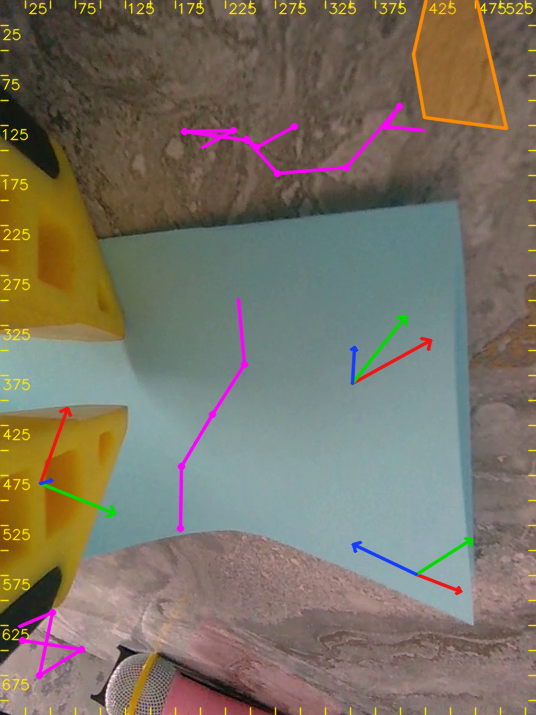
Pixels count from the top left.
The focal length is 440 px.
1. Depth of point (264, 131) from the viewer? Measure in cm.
5.4 cm
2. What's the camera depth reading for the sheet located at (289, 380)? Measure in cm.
8.5 cm
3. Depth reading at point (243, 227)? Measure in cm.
6.4 cm
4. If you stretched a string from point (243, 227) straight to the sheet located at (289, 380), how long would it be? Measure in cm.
3.2 cm
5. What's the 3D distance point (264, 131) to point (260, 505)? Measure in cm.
9.6 cm
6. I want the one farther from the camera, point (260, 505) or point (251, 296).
point (260, 505)
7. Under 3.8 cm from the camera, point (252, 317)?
no
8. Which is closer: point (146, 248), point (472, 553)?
point (146, 248)
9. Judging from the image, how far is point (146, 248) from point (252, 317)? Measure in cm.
2.1 cm
